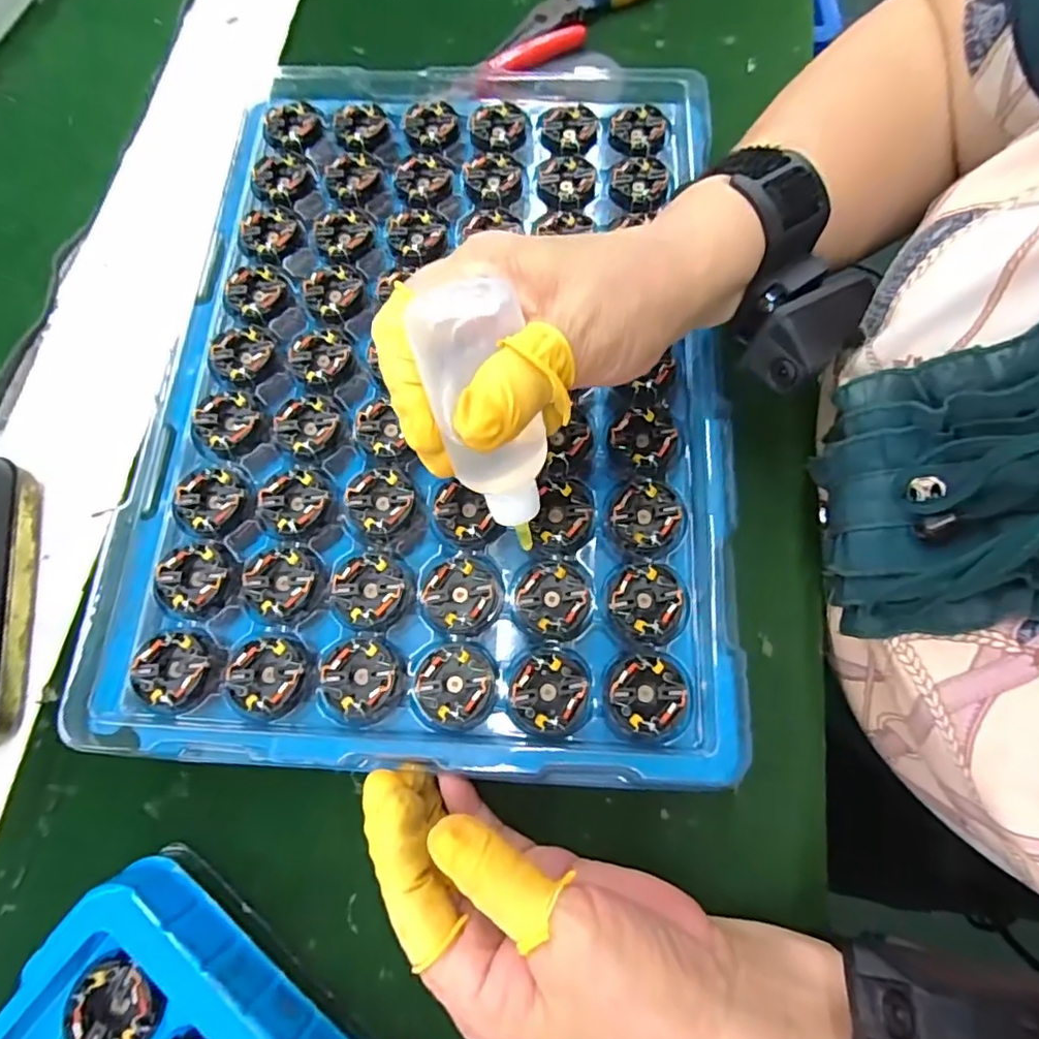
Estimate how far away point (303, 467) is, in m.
0.272
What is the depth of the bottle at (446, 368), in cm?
20.7
